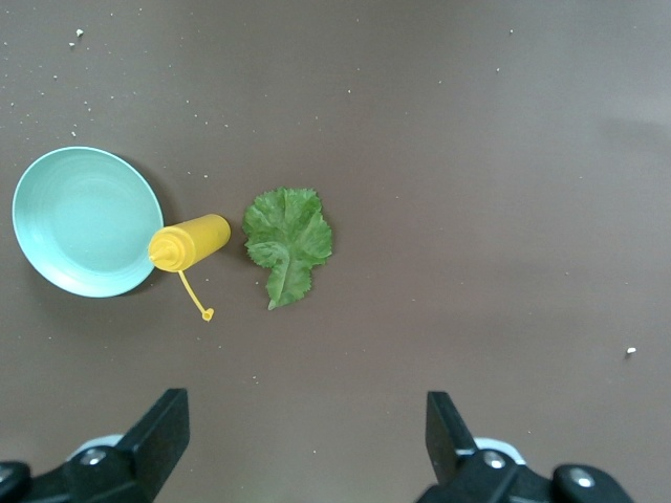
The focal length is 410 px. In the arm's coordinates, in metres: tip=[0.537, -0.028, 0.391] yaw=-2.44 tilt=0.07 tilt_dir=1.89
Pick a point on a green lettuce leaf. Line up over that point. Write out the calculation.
Green lettuce leaf: at (289, 240)
Going straight down, the gripper lands at: (335, 244)
Offset right in the image ≈ -0.059 m
Offset up in the image ≈ 0.008 m
Image right, in the arm's axes = (cos(yaw), sin(yaw)) = (cos(-2.44), sin(-2.44)) = (-0.764, -0.645)
Image up, in the arm's axes = (-sin(yaw), cos(yaw)) = (0.645, -0.764)
Move = offset right × image right + offset up × image up = -0.059 × (-0.764, -0.645) + 0.008 × (0.645, -0.764) = (0.050, 0.032) m
New position = tip + move = (0.537, -0.028) + (0.050, 0.032) = (0.587, 0.004) m
Distance to move = √(0.050² + 0.032²) = 0.059 m
Already lined up (within 0.02 m)? 0.059 ≥ 0.02, so no
